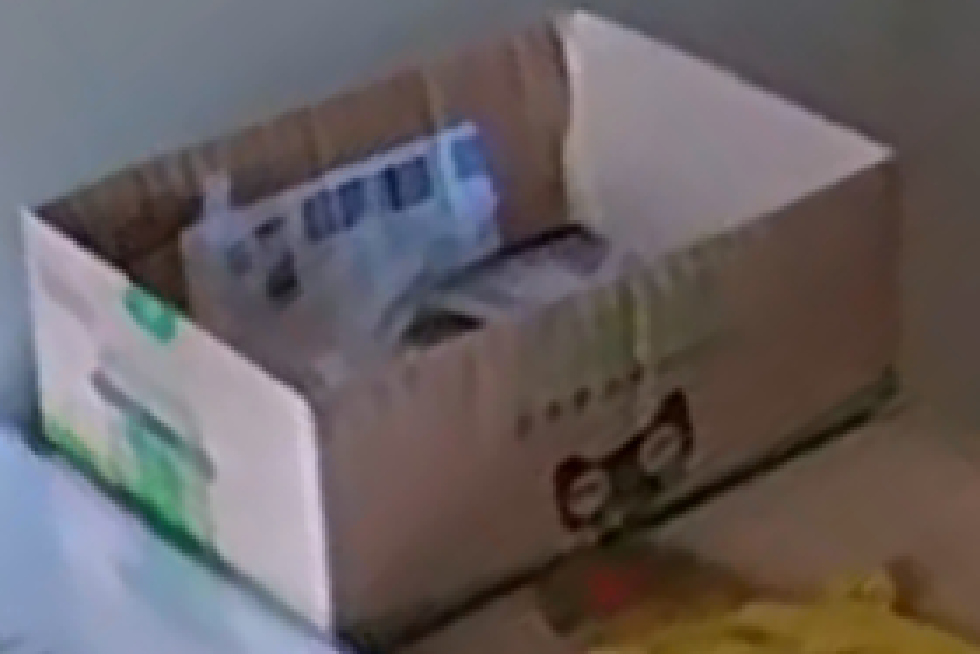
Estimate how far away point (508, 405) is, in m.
0.684
